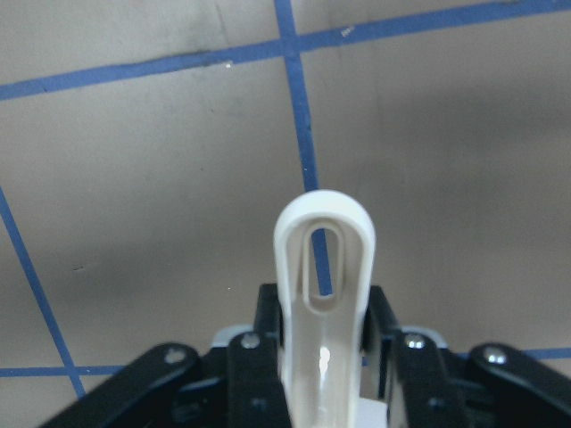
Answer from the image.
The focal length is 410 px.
(1) Compare the spot at 333,301 with the spot at 528,232: which one is closer to the camera?
Solution: The spot at 333,301
(2) What distance is there between the spot at 556,165 and the spot at 309,194? No need to be exact.
Solution: 198 mm
(3) Could you check which is nearer to the camera, the spot at 97,212 or the spot at 556,165?
Solution: The spot at 556,165
(4) What is the direct line distance between the spot at 383,207 and the spot at 77,363? No need to be exact.
Solution: 290 mm
(5) How far is the spot at 309,194 from where the picture was taken? No need to be exact.
Solution: 135 mm
(6) If you stretched a string from the spot at 97,212 straight to the spot at 333,301, how long would it be? No need to be exact.
Solution: 218 mm
